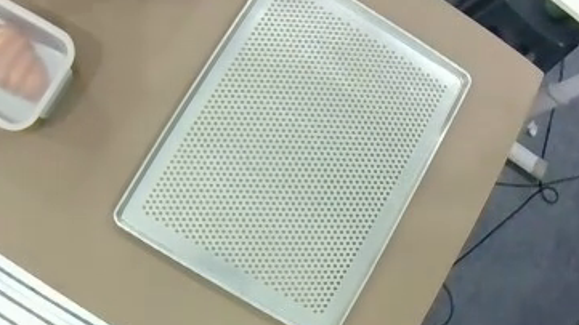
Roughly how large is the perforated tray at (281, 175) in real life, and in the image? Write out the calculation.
Real size: about 40.7 cm
Edge pixels: (218, 284), (379, 16)
Apparent size = sqrt((379 - 218)^2 + (284 - 16)^2) = 313 px
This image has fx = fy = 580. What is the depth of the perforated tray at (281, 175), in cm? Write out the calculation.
Distance = focal length * real size / apparent size = 580 * 40.7 / 313 = 75.4 cm
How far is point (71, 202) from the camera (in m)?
0.683
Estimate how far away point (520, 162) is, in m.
1.669
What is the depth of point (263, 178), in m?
0.711
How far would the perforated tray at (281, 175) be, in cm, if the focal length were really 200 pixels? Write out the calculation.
Distance = focal length * real size / apparent size = 200 * 40.7 / 313 = 26.0 cm
